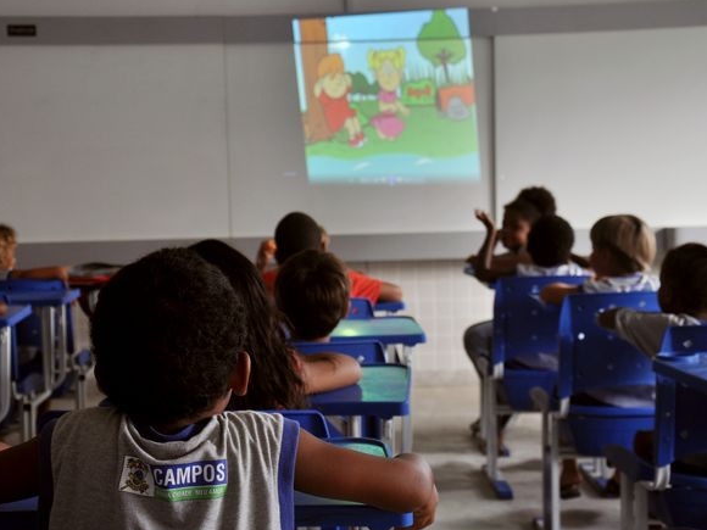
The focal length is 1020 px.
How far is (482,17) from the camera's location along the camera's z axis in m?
6.23

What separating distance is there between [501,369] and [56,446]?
2.91 metres

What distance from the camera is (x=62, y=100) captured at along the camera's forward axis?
20.1 ft

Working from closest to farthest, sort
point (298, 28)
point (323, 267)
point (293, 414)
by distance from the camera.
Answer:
point (293, 414) < point (323, 267) < point (298, 28)

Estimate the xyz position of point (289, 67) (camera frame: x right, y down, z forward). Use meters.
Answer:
(-0.39, -1.21, 6.24)

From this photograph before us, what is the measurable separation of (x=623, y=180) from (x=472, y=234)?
3.26 ft

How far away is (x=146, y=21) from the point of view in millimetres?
6065

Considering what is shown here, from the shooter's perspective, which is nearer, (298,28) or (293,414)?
(293,414)

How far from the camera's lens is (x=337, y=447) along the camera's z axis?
4.46 ft

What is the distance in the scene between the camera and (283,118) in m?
6.27

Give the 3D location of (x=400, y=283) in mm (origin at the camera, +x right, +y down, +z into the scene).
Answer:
(295, 115, 6463)

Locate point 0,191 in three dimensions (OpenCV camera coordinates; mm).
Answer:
(-2139, -443, 6110)

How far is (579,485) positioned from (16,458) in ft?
10.2

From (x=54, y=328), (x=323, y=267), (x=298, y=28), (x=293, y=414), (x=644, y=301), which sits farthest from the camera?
(x=298, y=28)

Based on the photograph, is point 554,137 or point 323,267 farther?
point 554,137

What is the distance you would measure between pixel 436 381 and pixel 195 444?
536 centimetres

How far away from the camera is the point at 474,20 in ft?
20.4

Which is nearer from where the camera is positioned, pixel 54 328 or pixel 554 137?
pixel 54 328

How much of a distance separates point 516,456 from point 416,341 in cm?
179

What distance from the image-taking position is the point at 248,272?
2.03 m

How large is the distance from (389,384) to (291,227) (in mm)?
1483

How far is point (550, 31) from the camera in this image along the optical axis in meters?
6.26

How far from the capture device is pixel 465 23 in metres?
6.23
